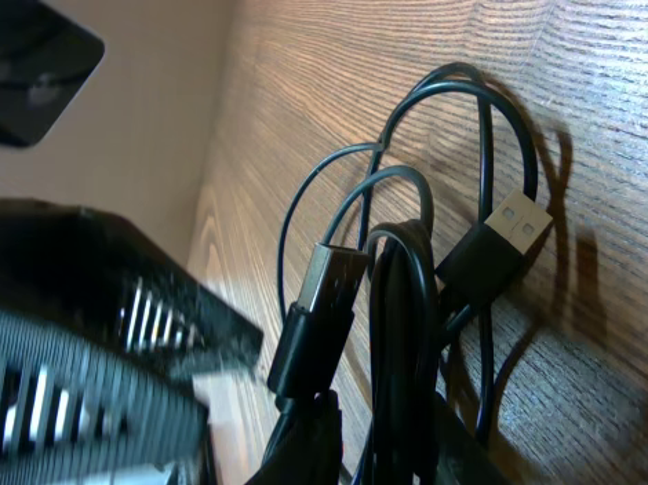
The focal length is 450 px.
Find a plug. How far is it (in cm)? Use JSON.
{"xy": [479, 267], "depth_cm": 10.3}
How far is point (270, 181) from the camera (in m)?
0.363
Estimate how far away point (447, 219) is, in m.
0.155
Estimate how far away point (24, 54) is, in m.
0.115
